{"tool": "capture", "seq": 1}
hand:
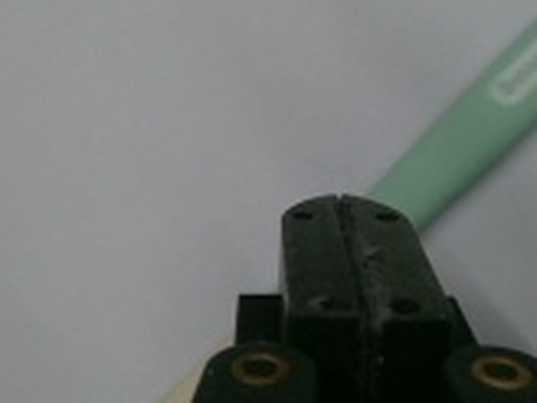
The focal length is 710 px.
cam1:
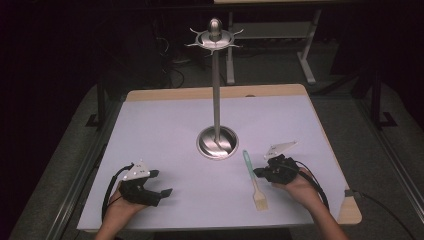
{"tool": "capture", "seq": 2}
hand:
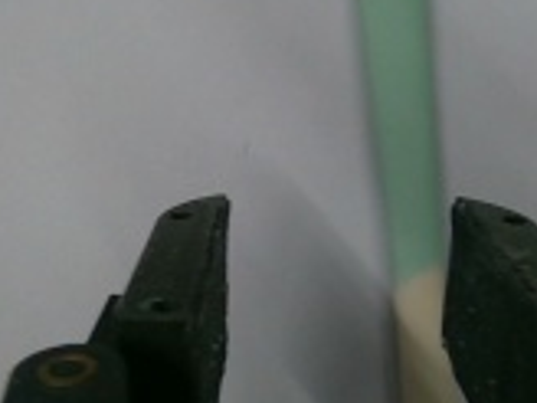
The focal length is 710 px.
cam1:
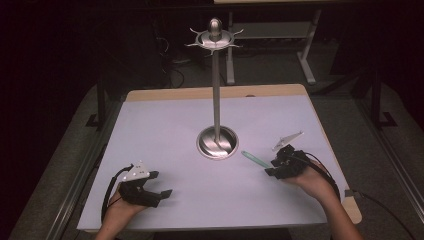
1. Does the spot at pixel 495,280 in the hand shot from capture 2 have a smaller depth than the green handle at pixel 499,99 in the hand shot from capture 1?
Yes
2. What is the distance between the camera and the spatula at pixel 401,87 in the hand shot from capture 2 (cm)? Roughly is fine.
15
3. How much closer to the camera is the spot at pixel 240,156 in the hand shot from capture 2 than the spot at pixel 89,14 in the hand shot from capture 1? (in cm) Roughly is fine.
2
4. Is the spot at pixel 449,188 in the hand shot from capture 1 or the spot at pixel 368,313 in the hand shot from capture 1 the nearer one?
spot at pixel 368,313 in the hand shot from capture 1
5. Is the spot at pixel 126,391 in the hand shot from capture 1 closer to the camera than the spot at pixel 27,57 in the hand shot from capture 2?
Yes
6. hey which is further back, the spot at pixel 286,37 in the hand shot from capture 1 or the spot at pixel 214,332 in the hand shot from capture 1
spot at pixel 286,37 in the hand shot from capture 1
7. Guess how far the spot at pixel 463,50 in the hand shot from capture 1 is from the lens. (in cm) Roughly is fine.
16
